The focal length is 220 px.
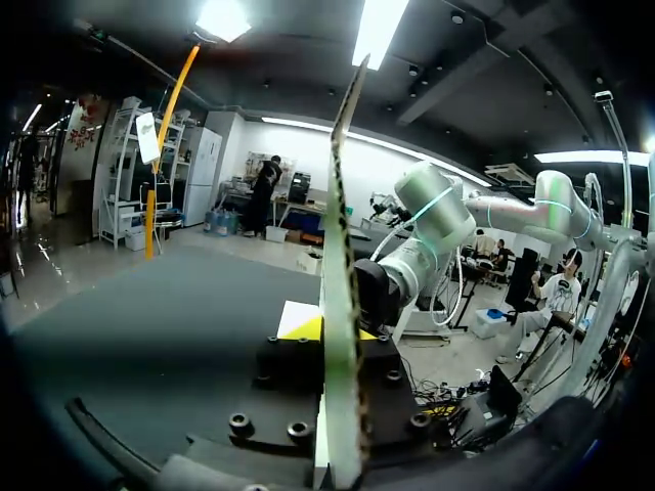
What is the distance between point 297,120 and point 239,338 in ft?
15.922

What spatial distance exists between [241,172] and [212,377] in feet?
16.390

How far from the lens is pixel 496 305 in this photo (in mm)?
3008

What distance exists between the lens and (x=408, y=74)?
2.504 metres

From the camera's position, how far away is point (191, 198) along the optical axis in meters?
3.382

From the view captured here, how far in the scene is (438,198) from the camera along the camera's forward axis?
35.7 centimetres

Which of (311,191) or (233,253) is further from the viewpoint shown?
(311,191)

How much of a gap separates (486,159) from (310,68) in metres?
4.824

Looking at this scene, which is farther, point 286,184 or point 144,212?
point 286,184

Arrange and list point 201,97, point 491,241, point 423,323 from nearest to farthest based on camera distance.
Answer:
point 423,323 → point 201,97 → point 491,241

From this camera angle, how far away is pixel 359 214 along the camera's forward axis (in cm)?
461.4

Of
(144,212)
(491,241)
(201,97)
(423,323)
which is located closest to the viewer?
(144,212)

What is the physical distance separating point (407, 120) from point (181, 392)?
15.574ft

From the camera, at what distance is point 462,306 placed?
238.7 centimetres

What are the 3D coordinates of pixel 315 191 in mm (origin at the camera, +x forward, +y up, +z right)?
(4556, 1037, -292)

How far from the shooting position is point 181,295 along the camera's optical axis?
381 mm

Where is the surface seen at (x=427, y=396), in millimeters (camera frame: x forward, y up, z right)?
(992, -984, 616)

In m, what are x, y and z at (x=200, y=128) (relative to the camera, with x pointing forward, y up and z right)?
(3.068, 2.057, -2.375)

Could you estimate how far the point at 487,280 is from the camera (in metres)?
4.429

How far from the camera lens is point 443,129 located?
13.225 ft

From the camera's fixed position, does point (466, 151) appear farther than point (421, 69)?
Yes

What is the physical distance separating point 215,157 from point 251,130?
45.41 inches

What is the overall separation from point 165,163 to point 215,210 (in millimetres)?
1399
